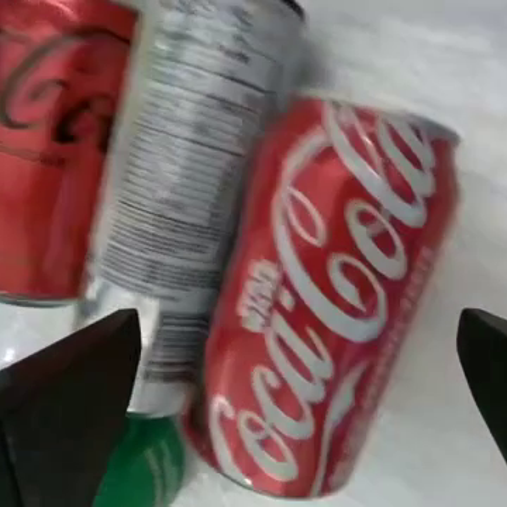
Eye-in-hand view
Question: With a barrier placed midway between the red Coca-Cola can seen at (x=354, y=195) and the green can seen at (x=147, y=464), which side of it in the image, right or left, would the arm reach to grab the green can seen at (x=147, y=464)?
Answer: left

Question: A robot computes the horizontal offset from the green can seen at (x=147, y=464) to the red Coca-Cola can seen at (x=354, y=195) in image pixels, with x increasing rightward. Is that offset negative or positive?
Answer: positive

